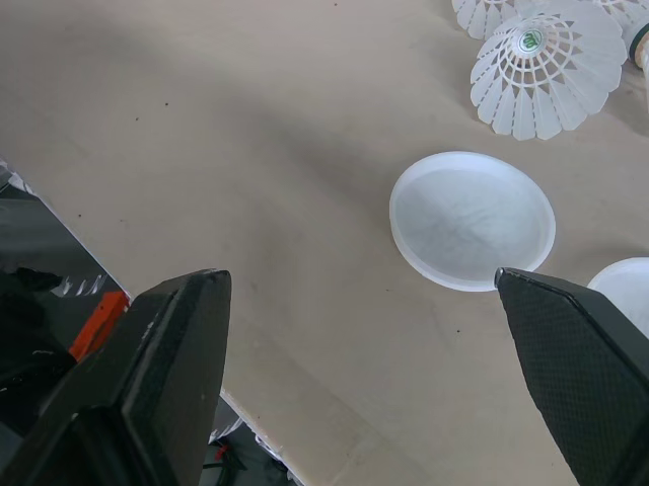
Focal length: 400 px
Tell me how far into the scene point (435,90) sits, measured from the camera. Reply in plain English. Point (435,90) lies at roughly 206 millimeters from the camera.
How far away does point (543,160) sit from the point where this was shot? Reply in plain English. The camera sees point (543,160) at a depth of 178 millimeters.
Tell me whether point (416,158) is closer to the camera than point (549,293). no
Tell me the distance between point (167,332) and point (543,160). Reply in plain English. The actual distance between point (167,332) and point (543,160) is close to 176 millimeters.
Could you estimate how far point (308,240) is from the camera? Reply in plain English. The estimated depth of point (308,240) from the camera is 163 millimeters.
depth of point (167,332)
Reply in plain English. Seen from the camera, point (167,332) lies at a depth of 64 millimeters.
